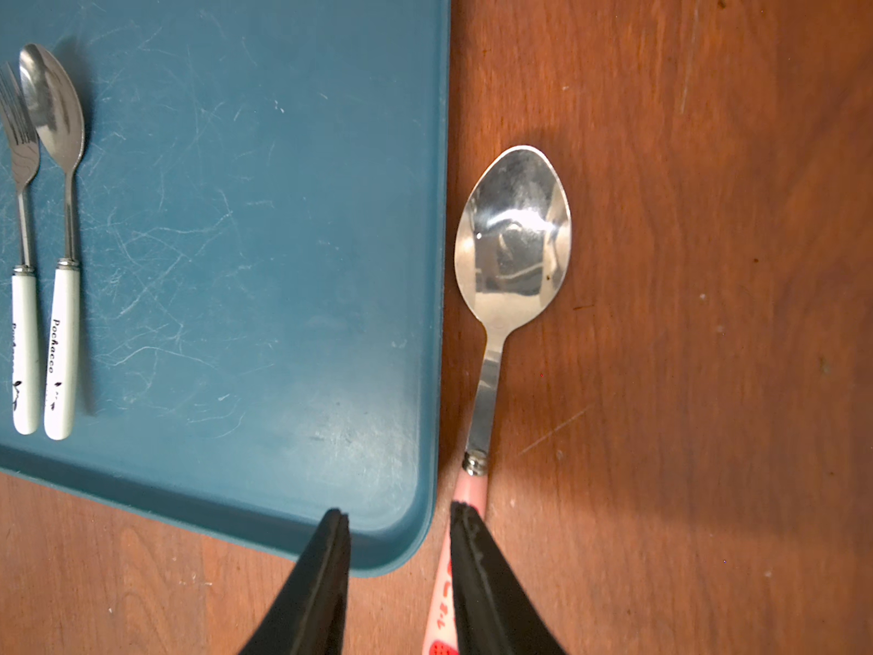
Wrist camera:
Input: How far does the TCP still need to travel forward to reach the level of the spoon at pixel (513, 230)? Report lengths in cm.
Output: Estimated 4.4 cm.
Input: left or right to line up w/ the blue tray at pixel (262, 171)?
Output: My answer: left.
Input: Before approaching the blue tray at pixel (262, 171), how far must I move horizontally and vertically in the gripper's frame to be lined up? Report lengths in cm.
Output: To center the blue tray at pixel (262, 171) on the tool axis, the gripper moves 5.8 cm to the left and 7.2 cm up.
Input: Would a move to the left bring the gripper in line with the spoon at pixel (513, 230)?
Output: No
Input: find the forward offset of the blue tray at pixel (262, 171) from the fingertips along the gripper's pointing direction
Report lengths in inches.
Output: About 3.7 in.
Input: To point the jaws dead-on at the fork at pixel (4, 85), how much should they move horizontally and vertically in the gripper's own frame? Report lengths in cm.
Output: To center the fork at pixel (4, 85) on the tool axis, the gripper moves 21.5 cm to the left and 10.6 cm up.
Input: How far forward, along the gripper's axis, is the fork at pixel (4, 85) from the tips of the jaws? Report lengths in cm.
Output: About 16.2 cm, forward only.
